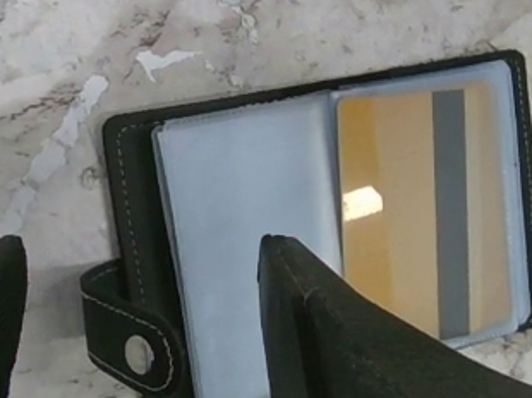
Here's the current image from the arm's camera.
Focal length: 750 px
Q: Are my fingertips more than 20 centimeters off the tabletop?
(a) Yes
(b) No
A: (b)
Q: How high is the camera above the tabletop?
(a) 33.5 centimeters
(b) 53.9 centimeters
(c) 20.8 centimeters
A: (c)
